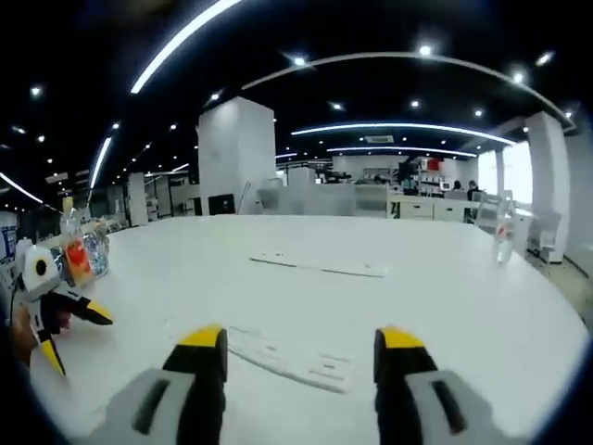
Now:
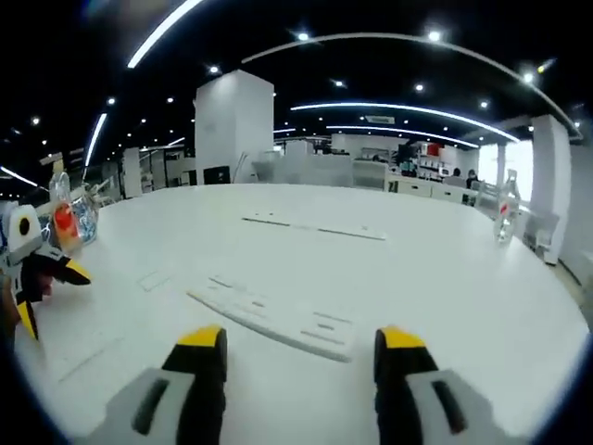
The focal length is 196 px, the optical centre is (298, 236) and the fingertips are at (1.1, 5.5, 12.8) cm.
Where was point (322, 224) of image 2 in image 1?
[327, 264]
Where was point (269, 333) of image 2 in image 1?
[281, 372]
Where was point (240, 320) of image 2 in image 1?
[256, 362]
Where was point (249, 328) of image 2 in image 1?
[264, 368]
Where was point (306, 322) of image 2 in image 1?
[313, 362]
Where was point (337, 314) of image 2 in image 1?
[340, 355]
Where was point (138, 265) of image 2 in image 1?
[151, 303]
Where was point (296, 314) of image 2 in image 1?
[304, 356]
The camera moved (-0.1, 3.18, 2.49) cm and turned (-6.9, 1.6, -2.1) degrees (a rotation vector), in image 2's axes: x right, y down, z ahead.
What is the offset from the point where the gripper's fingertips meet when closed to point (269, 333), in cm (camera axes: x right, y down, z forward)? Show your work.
Match in image 1: (281, 372)
Lens distortion: too large to triangulate
Depth: about 13.7 cm
Right of the camera: about -2.2 cm
Down from the camera: about 7.5 cm
From the fingertips = (right, down, depth) - fingertips = (-2.2, 7.5, 13.7) - (1.1, 5.5, 12.8) = (-3.3, 2.0, 0.9) cm
Would the fingertips close on that exact spot? no
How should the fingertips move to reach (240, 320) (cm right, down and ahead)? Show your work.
Match in image 1: (256, 362)
Lens distortion: too large to triangulate
Depth: about 14.9 cm
Right of the camera: about -4.9 cm
Down from the camera: about 7.0 cm
From the fingertips = (right, down, depth) - fingertips = (-4.9, 7.0, 14.9) - (1.1, 5.5, 12.8) = (-6.0, 1.5, 2.1) cm
Would the fingertips close on that exact spot? no
